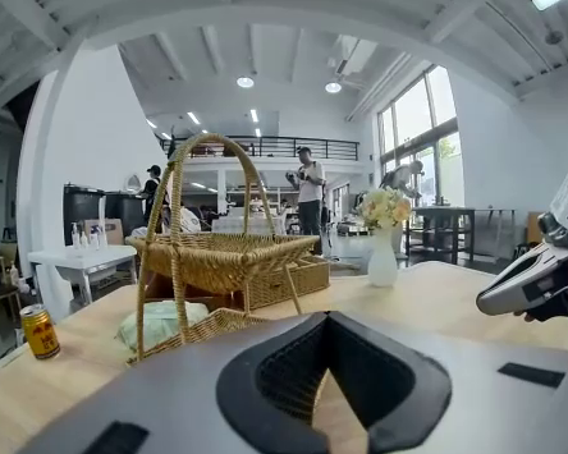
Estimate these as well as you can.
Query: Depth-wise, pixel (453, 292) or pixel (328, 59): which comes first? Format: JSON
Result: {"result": "pixel (453, 292)"}
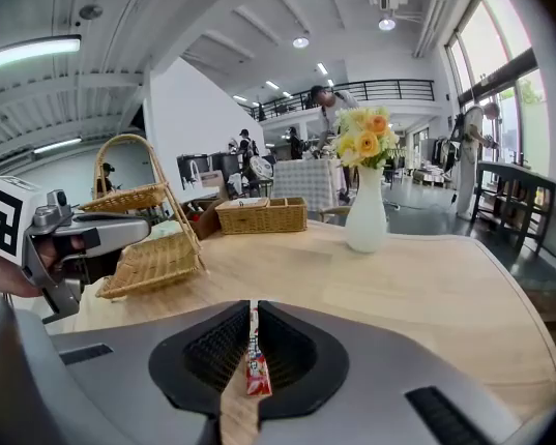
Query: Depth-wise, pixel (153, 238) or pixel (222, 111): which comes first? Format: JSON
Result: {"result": "pixel (153, 238)"}
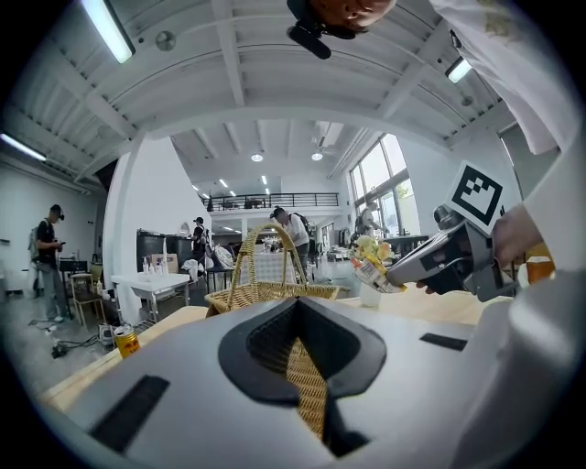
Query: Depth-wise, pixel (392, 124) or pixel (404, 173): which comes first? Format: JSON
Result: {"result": "pixel (392, 124)"}
